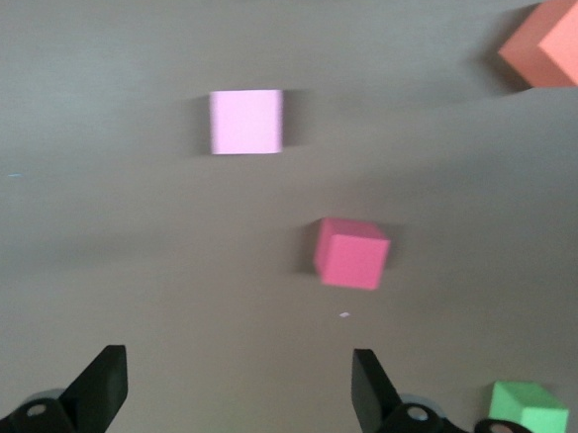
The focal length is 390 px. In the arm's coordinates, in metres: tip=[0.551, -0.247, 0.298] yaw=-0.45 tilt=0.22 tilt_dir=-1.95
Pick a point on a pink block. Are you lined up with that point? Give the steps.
Pink block: pixel (352, 248)
Where the gripper would land: (251, 198)
Offset right in the image ≈ 0.109 m
Offset up in the image ≈ -0.044 m
Image right, in the arm's axes = (cos(yaw), sin(yaw)) = (cos(-0.45), sin(-0.45)) = (0.900, -0.435)
Image up, in the arm's axes = (-sin(yaw), cos(yaw)) = (0.435, 0.900)
Move = offset right * image right + offset up * image up = 0.109 * (0.900, -0.435) + (-0.044) * (0.435, 0.900) = (0.079, -0.087) m
Goal = tip + move = (0.551, -0.247) + (0.079, -0.087) = (0.630, -0.334) m
Length of the move = sqrt(0.079^2 + (-0.087)^2) = 0.118 m
Lined up (within 0.02 m)? 0.118 >= 0.02, so no
